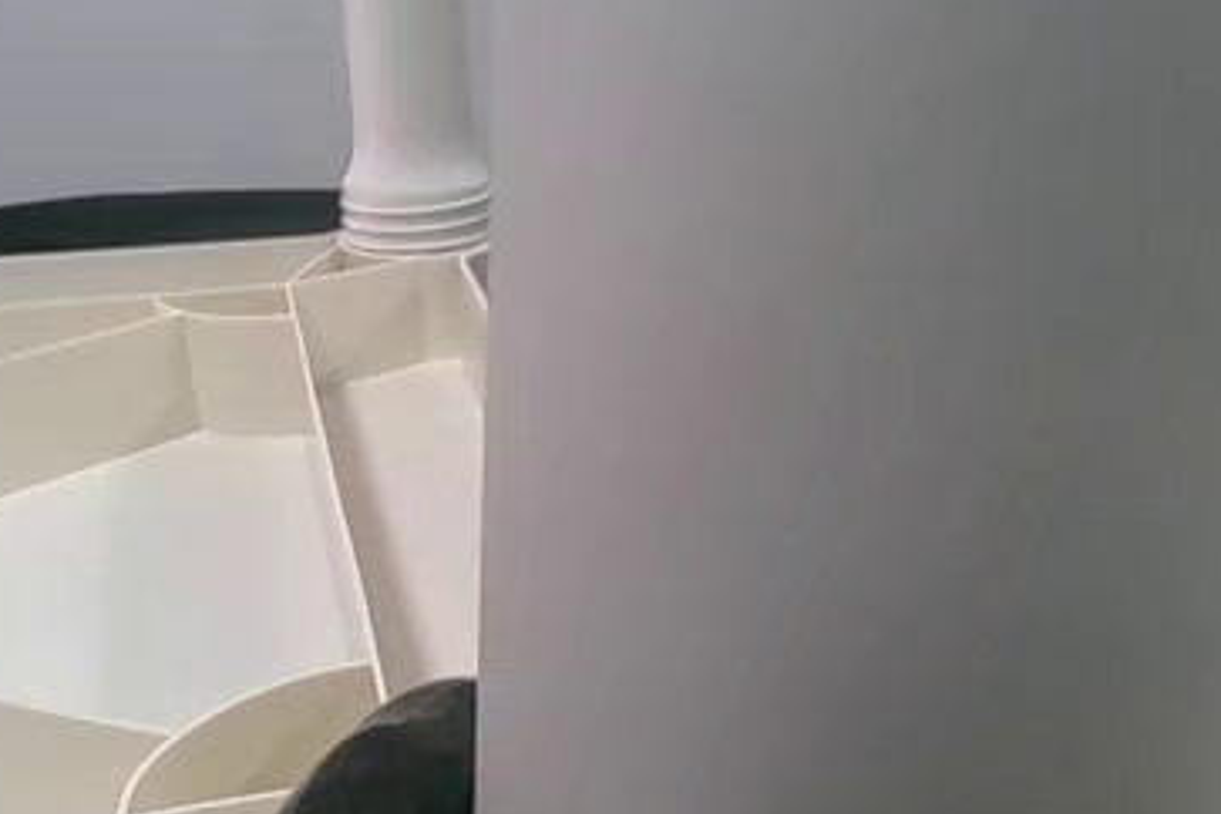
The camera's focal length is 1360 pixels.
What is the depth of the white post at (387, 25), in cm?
36.9
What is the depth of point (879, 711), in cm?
5.3
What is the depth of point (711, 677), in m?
0.054
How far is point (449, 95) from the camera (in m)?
0.365
